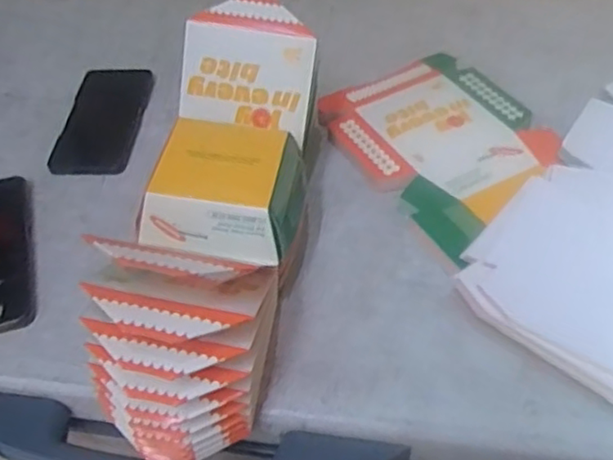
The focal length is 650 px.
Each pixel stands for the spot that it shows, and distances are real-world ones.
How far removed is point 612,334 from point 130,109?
50.0cm

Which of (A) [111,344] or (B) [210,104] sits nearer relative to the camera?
(A) [111,344]

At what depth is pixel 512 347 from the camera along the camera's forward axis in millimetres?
483

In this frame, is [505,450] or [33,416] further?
[33,416]

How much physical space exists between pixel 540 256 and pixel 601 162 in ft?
0.420

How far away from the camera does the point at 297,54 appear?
0.525 metres

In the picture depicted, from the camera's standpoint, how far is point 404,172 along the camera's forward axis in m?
0.587

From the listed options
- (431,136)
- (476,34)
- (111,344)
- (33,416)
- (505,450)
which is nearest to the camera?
(111,344)

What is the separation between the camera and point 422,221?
555 millimetres

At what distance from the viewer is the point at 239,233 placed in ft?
1.511

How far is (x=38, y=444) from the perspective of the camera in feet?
1.560

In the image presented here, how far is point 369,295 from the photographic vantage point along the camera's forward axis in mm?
520

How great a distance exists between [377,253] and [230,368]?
201 millimetres

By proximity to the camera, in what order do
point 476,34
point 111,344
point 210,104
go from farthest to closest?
point 476,34 > point 210,104 > point 111,344

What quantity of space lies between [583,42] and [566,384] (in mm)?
449

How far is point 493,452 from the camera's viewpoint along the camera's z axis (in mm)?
439

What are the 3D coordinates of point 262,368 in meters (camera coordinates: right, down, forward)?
(-0.032, 0.103, 0.473)

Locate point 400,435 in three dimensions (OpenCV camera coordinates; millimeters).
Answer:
(65, 143, 445)

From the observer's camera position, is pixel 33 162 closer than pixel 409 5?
Yes

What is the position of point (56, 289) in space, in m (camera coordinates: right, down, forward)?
(-0.204, 0.049, 0.520)

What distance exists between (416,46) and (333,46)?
0.309ft

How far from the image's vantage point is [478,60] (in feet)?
2.393

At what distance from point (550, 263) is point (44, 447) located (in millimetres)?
406
